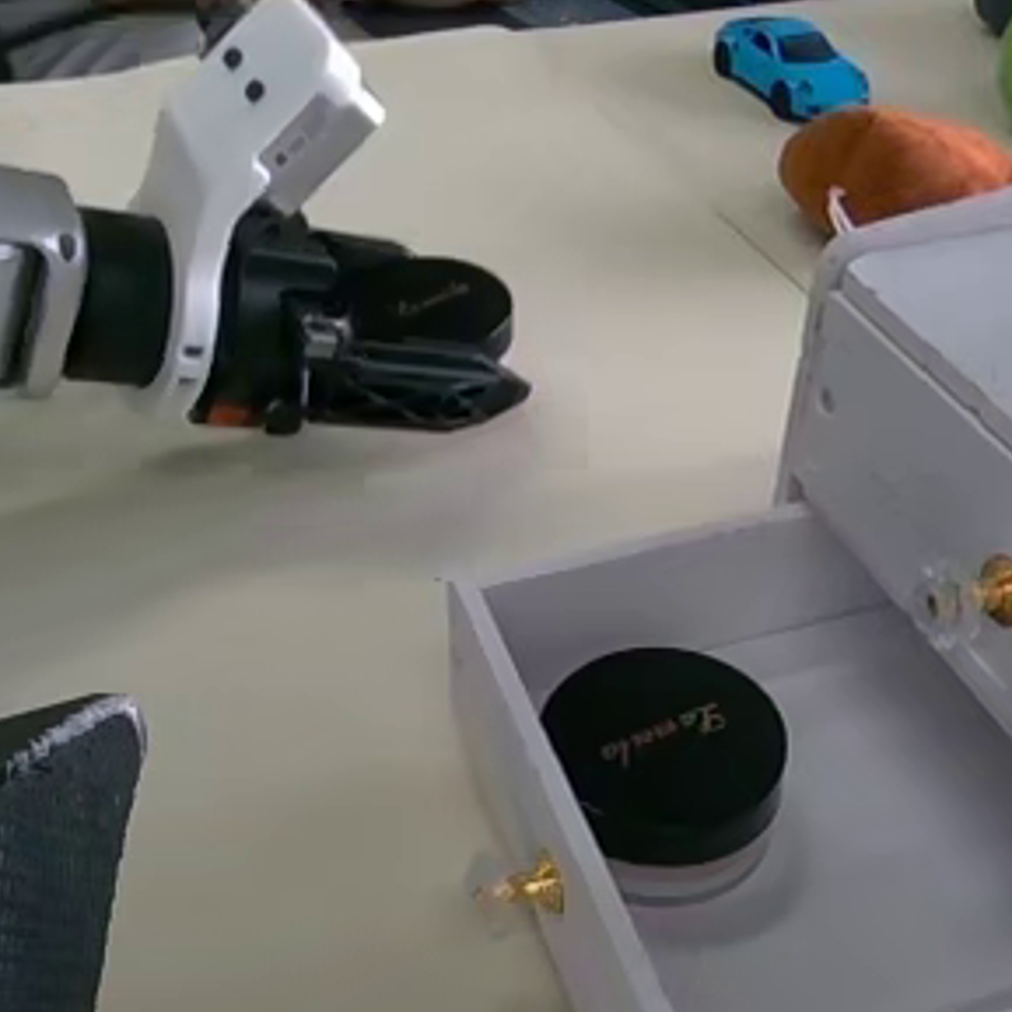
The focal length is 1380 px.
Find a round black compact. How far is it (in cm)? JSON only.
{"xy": [667, 740], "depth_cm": 29.8}
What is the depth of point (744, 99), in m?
0.687
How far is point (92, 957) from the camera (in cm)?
9.1
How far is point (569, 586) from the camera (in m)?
0.321
